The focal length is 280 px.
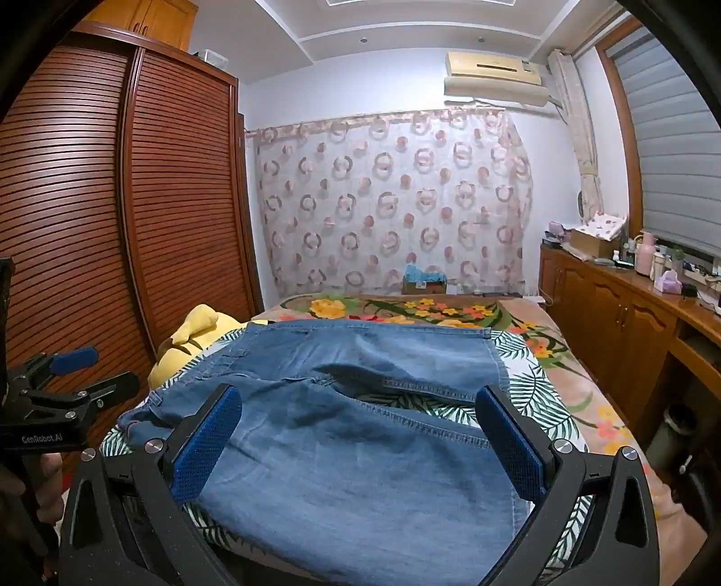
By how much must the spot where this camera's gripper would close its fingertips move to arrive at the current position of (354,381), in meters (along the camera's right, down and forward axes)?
(-0.008, 0.069, 0.253)

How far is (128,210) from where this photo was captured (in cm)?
62.6

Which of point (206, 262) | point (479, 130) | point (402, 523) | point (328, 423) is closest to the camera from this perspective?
point (402, 523)

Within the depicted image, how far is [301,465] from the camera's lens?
9.49 inches

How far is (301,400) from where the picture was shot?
31.7 cm

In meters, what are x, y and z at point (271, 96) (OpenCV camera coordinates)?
(-0.760, -1.785, 1.805)

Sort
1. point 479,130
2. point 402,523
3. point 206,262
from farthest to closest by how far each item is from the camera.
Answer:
1. point 479,130
2. point 206,262
3. point 402,523

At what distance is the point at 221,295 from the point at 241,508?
115.9 centimetres

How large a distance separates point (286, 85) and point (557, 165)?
2270 millimetres

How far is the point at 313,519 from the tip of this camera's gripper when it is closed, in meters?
0.152

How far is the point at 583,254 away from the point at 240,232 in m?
1.946

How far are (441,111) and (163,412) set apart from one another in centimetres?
224.1

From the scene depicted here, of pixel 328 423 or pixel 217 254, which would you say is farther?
pixel 217 254

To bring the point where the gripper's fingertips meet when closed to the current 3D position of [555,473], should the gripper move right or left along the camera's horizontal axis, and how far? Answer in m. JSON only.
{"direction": "right", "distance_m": 0.052}

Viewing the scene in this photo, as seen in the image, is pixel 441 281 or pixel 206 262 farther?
pixel 441 281

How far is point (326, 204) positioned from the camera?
2.034 m

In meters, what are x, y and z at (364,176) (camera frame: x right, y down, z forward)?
(0.035, -0.955, 1.922)

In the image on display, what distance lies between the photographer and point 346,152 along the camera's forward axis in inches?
73.79

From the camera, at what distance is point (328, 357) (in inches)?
17.57

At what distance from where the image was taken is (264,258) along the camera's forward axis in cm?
224.4

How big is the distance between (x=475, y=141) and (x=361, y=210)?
102.1 centimetres

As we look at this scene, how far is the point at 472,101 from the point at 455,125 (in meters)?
0.268

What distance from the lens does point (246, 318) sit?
4.510ft

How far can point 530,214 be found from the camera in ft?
5.658

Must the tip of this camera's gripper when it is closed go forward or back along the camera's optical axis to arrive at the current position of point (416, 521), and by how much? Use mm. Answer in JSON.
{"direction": "forward", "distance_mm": 47}

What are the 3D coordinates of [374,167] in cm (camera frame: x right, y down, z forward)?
(10.7, -101.9, 188.4)
